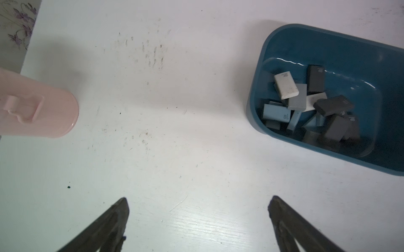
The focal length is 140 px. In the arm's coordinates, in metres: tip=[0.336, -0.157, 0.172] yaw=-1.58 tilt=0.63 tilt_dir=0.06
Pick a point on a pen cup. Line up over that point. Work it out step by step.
Pen cup: at (43, 113)
Spot straight below the gripper: (204, 169)
Error right in the picture ~ -0.248 m
Error up in the picture ~ 0.086 m
Picture right, in the arm's axes = (cos(yaw), sin(yaw)) = (cos(-1.58), sin(-1.58)) = (-0.009, -1.000)
Picture up, in the arm's axes = (-sin(yaw), cos(yaw)) = (1.000, -0.009)
Move = error right * picture right + error up * picture up = -0.248 * (-0.009, -1.000) + 0.086 * (1.000, -0.009) = (0.088, 0.247) m
New position = tip + move = (0.336, -0.157) + (0.088, 0.247) = (0.424, 0.090) m
Distance to move = sqrt(0.088**2 + 0.247**2) = 0.262 m
Lined up already (within 0.02 m)? 0.262 >= 0.02, so no
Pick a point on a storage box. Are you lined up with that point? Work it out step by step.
Storage box: at (317, 43)
Spot straight below the gripper: (204, 169)
Error right in the picture ~ 0.178 m
Error up in the picture ~ 0.186 m
Picture right, in the arm's axes = (cos(yaw), sin(yaw)) = (cos(-1.58), sin(-1.58)) = (-0.009, -1.000)
Picture up, in the arm's axes = (-sin(yaw), cos(yaw)) = (1.000, -0.009)
Move = error right * picture right + error up * picture up = 0.178 * (-0.009, -1.000) + 0.186 * (1.000, -0.009) = (0.184, -0.180) m
New position = tip + move = (0.336, -0.157) + (0.184, -0.180) = (0.520, -0.337) m
Distance to move = sqrt(0.184**2 + (-0.180)**2) = 0.257 m
Lined up (within 0.02 m)? 0.257 >= 0.02, so no
